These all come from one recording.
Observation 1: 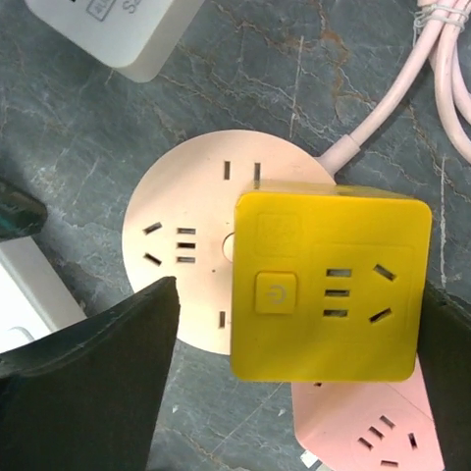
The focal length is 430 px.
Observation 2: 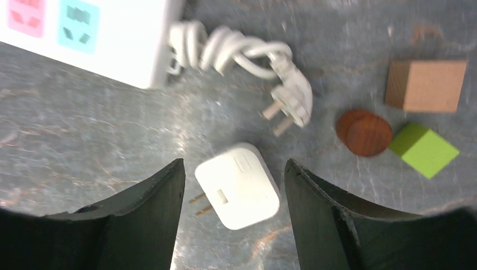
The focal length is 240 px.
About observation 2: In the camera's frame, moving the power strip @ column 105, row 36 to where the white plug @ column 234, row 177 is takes 9.0 centimetres to the right, 10.3 centimetres down and 2.7 centimetres forward.
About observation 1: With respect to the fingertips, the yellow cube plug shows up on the right side of the frame.
